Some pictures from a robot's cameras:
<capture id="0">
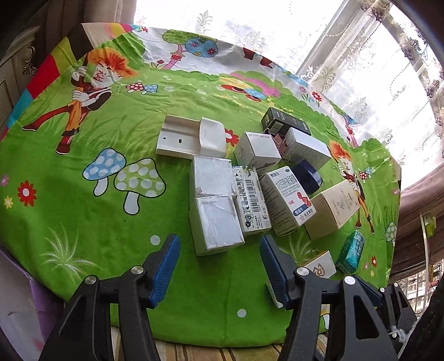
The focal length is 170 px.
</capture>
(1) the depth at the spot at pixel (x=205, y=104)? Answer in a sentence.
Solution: The spot at pixel (x=205, y=104) appears at a camera distance of 26.6 cm.
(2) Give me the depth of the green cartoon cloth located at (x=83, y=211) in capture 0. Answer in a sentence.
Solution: The green cartoon cloth located at (x=83, y=211) in capture 0 has a depth from the camera of 13.2 cm.
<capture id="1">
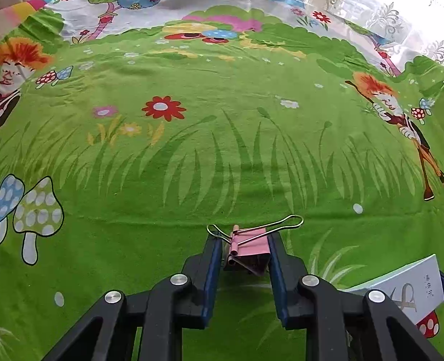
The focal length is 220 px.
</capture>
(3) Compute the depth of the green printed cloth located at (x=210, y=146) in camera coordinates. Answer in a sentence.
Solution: In this image, the depth of the green printed cloth located at (x=210, y=146) is roughly 17.3 cm.
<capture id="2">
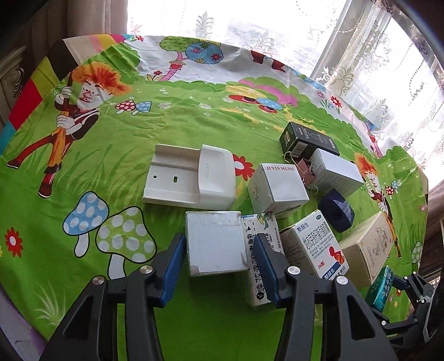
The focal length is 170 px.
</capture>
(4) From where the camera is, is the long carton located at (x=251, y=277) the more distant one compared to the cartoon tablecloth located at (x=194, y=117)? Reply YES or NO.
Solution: NO
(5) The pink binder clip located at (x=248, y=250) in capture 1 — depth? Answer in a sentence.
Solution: The distance between the lens and the pink binder clip located at (x=248, y=250) in capture 1 is 10.4 cm.
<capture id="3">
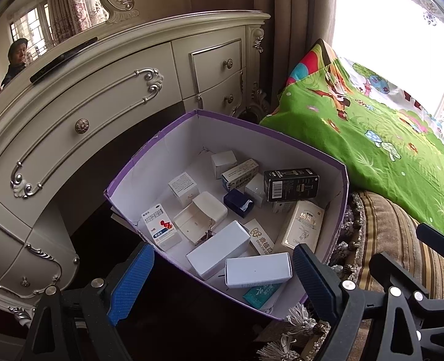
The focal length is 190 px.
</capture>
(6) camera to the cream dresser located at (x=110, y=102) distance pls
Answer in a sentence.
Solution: The estimated depth of the cream dresser located at (x=110, y=102) from the camera is 28.2 cm.
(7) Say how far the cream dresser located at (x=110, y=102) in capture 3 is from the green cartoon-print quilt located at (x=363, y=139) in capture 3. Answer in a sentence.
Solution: Measured in 3D, the distance from the cream dresser located at (x=110, y=102) in capture 3 to the green cartoon-print quilt located at (x=363, y=139) in capture 3 is 48.8 cm.
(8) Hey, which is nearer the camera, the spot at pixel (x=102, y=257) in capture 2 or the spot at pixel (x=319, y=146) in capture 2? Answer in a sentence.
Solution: For the spot at pixel (x=102, y=257) in capture 2 versus the spot at pixel (x=319, y=146) in capture 2, closer to the camera is the spot at pixel (x=102, y=257) in capture 2.
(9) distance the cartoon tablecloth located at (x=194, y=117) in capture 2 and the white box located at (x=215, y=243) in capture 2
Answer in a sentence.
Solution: From the cartoon tablecloth located at (x=194, y=117) in capture 2 to the white box located at (x=215, y=243) in capture 2 it is 18.4 cm.
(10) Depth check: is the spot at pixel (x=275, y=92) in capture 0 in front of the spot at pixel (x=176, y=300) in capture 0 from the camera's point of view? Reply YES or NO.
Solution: NO
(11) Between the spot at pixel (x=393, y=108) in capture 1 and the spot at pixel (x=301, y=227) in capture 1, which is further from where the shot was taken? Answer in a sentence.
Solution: Of the spot at pixel (x=301, y=227) in capture 1 and the spot at pixel (x=393, y=108) in capture 1, the one with the larger depth is the spot at pixel (x=393, y=108) in capture 1.
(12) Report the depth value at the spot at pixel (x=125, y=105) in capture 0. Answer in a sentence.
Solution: In camera coordinates, the spot at pixel (x=125, y=105) in capture 0 has a depth of 21.5 cm.
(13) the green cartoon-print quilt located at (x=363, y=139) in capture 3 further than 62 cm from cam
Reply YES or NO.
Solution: NO
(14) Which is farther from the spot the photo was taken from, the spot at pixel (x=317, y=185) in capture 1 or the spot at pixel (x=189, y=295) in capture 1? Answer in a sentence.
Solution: Of the spot at pixel (x=317, y=185) in capture 1 and the spot at pixel (x=189, y=295) in capture 1, the more distant from the viewpoint is the spot at pixel (x=317, y=185) in capture 1.
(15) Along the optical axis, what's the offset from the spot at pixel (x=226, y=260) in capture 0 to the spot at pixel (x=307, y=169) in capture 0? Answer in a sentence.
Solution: The depth of the spot at pixel (x=307, y=169) in capture 0 exceeds that of the spot at pixel (x=226, y=260) in capture 0 by 6.8 cm.
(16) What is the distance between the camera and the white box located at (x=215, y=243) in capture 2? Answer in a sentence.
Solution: By my estimate, the white box located at (x=215, y=243) in capture 2 is 10.9 cm from the camera.
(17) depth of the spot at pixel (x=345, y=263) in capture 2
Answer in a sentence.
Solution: The spot at pixel (x=345, y=263) in capture 2 has a depth from the camera of 11.2 cm.
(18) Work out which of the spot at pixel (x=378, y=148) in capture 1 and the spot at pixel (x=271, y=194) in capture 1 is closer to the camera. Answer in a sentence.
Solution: Of the spot at pixel (x=378, y=148) in capture 1 and the spot at pixel (x=271, y=194) in capture 1, nearest the camera position is the spot at pixel (x=271, y=194) in capture 1.
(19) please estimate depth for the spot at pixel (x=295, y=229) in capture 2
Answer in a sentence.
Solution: The spot at pixel (x=295, y=229) in capture 2 is at a depth of 12.1 cm.
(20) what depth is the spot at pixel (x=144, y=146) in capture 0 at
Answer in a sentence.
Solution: By my estimate, the spot at pixel (x=144, y=146) in capture 0 is 19.0 cm from the camera.
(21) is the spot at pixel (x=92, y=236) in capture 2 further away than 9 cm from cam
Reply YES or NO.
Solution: YES
